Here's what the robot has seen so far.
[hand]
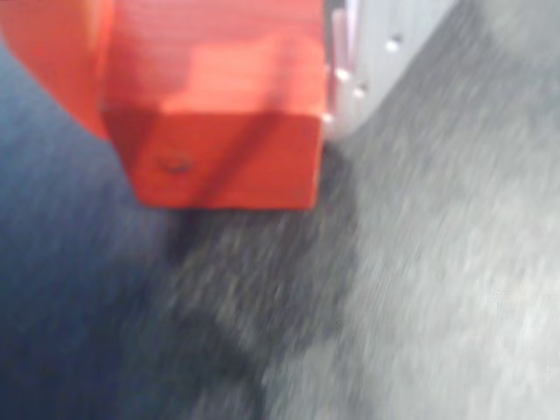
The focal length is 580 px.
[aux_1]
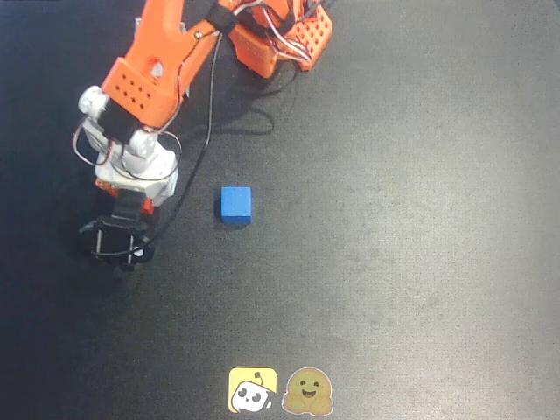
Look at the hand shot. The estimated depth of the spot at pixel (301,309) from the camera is 86 mm.
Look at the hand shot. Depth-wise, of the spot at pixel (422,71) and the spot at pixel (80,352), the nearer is the spot at pixel (80,352).
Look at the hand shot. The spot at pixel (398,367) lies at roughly 82 mm from the camera.
